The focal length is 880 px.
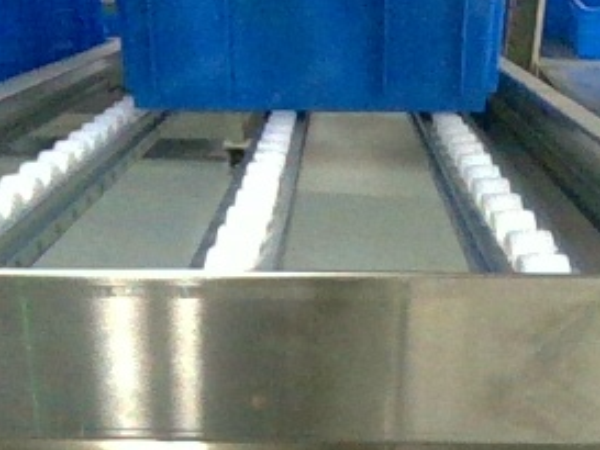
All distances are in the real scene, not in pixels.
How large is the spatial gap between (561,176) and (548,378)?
333 mm

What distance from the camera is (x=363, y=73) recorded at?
77.9 cm

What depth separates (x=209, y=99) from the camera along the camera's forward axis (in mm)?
801

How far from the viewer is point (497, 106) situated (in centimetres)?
83.7

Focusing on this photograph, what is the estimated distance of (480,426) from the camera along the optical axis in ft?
1.046

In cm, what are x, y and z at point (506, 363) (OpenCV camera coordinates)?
(7.4, 5.0, 31.0)

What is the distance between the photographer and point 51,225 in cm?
56.1

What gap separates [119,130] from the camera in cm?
77.6

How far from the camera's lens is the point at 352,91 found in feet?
2.576

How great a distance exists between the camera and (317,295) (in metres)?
0.306

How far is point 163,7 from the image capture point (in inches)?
30.59

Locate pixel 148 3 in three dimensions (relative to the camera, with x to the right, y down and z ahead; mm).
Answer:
(-128, -187, 777)

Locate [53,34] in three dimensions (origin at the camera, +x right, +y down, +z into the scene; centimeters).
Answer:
(-27.1, -20.9, 100.8)
